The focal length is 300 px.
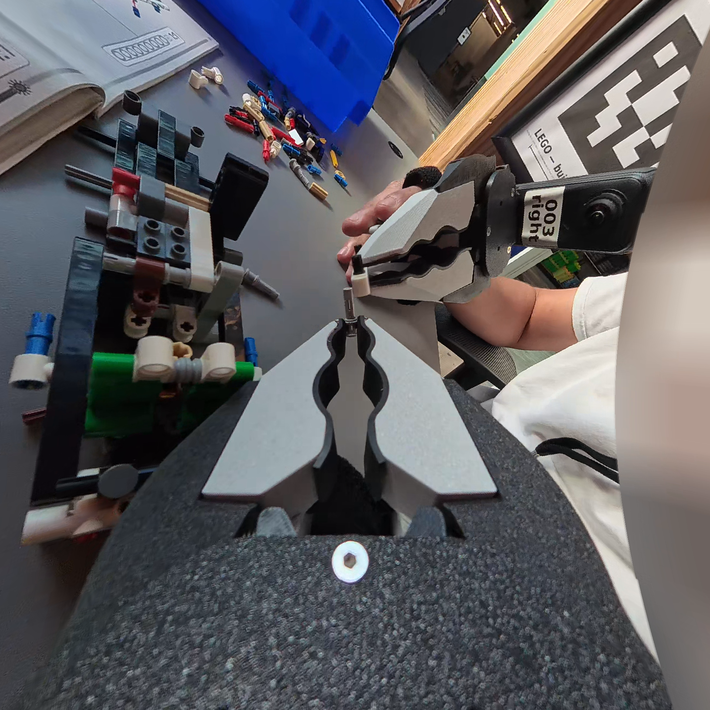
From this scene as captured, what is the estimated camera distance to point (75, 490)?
7.2 cm

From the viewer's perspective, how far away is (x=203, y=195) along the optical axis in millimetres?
187

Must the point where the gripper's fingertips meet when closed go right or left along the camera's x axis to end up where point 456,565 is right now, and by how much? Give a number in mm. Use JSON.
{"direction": "right", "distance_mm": 17}

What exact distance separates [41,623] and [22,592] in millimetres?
10

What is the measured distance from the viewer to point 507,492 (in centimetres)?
6.4

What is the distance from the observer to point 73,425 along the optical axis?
79mm

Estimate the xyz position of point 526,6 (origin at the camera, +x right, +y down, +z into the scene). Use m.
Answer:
(2.748, -5.594, 4.786)

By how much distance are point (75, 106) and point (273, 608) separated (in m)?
0.229

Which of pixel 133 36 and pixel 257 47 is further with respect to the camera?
pixel 257 47

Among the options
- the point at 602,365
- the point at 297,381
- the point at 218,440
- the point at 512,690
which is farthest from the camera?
the point at 602,365

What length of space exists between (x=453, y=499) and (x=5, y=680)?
0.405ft

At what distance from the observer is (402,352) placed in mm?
110

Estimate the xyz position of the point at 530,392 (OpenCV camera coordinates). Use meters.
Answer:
(0.208, 0.045, 0.354)

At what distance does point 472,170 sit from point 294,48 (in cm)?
27.4

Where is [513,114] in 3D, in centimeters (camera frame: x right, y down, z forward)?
(33.0, -50.1, 61.9)

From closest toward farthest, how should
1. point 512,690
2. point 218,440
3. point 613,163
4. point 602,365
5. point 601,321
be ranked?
point 512,690 → point 218,440 → point 602,365 → point 601,321 → point 613,163

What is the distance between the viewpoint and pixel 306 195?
266mm

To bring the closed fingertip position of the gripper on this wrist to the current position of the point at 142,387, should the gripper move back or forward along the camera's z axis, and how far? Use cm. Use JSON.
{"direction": "back", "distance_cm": 6.8}

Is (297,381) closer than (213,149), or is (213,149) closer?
(297,381)

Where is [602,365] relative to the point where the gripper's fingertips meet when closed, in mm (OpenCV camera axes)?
(257, 25, 157)

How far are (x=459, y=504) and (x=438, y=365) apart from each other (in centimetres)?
23.1

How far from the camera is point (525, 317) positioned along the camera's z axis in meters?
0.418

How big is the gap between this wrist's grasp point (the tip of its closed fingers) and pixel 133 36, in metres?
0.266

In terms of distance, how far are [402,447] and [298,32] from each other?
414 millimetres

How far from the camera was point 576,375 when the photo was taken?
12.78 inches

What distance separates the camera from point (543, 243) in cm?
21.9

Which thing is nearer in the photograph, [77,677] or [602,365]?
[77,677]
